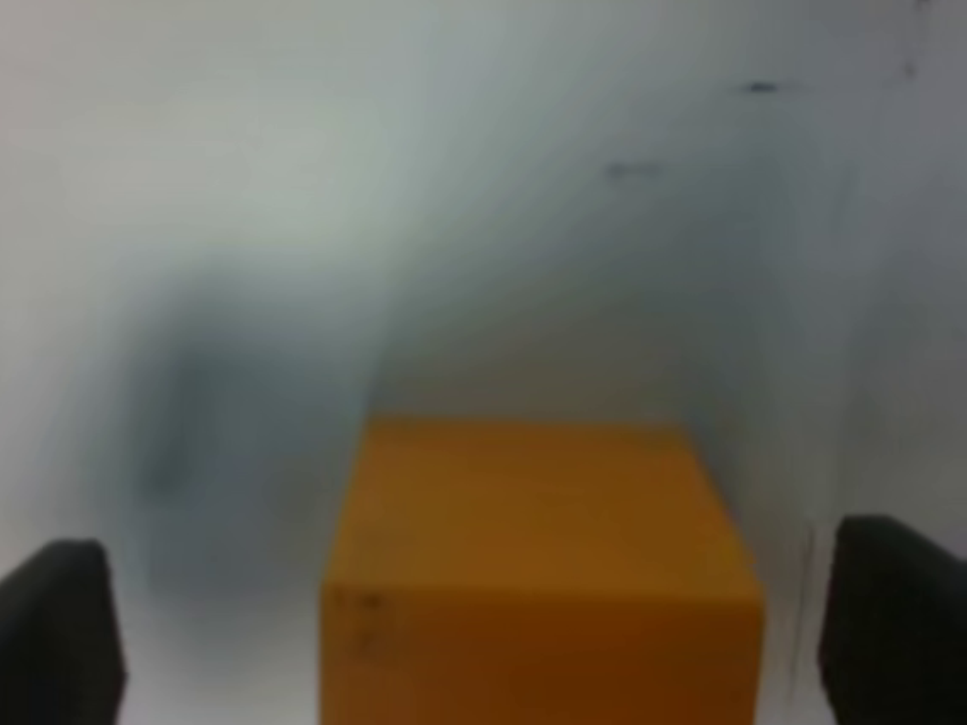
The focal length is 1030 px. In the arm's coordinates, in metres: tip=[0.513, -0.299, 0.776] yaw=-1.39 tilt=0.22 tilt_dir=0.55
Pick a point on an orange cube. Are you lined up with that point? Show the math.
Orange cube: at (542, 576)
Going straight down, the gripper lands at: (448, 578)
Error right in the image ≈ 0.009 m
Error up in the image ≈ 0.010 m
Image right, in the arm's axes = (cos(yaw), sin(yaw)) = (cos(-1.39), sin(-1.39)) = (0.180, -0.984)
Image up, in the arm's axes = (-sin(yaw), cos(yaw)) = (0.984, 0.180)
Move = error right × image right + error up × image up = 0.009 × (0.180, -0.984) + 0.010 × (0.984, 0.180) = (0.011, -0.007) m
New position = tip + move = (0.513, -0.299) + (0.011, -0.007) = (0.524, -0.306) m
Distance to move = √(0.011² + (-0.007)²) = 0.013 m
Lined up (within 0.02 m)? 0.013 < 0.02, so yes
